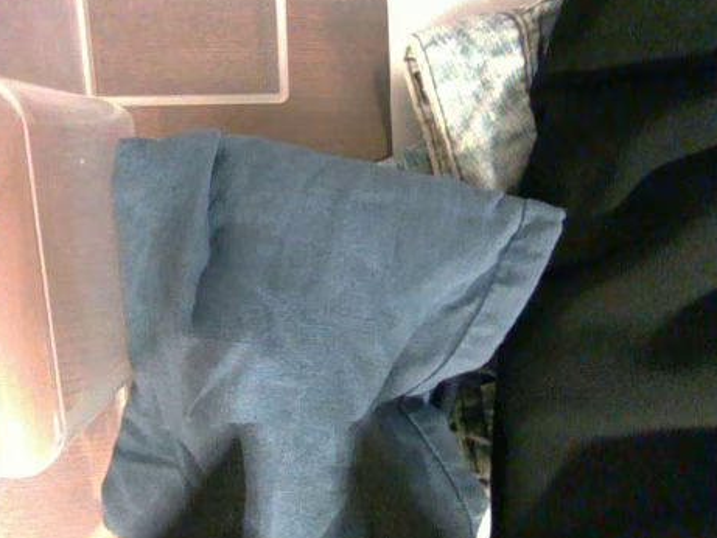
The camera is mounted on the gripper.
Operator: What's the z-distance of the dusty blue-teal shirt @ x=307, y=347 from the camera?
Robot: The dusty blue-teal shirt @ x=307, y=347 sits about 138 mm away.
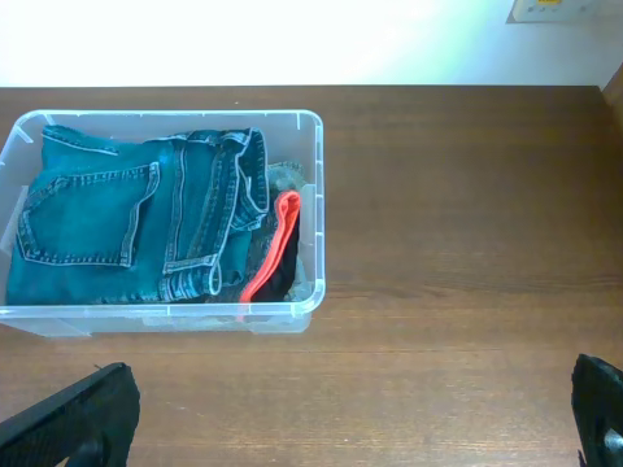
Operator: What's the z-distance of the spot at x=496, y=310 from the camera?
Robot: The spot at x=496, y=310 sits about 553 mm away.
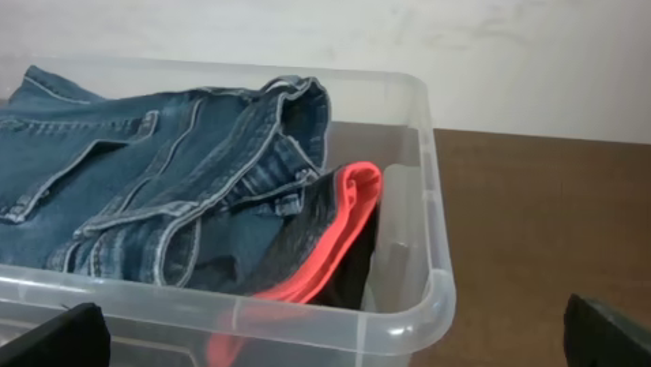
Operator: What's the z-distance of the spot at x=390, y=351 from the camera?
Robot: The spot at x=390, y=351 sits about 140 mm away.
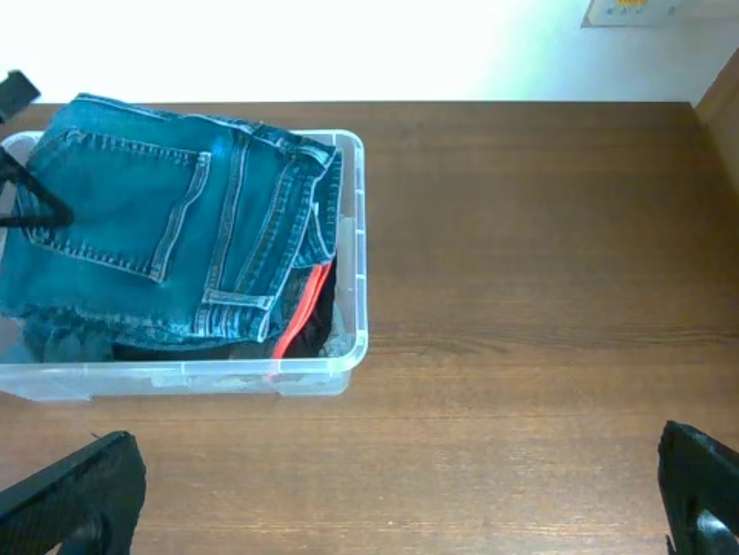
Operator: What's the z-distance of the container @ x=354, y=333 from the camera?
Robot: The container @ x=354, y=333 sits about 442 mm away.
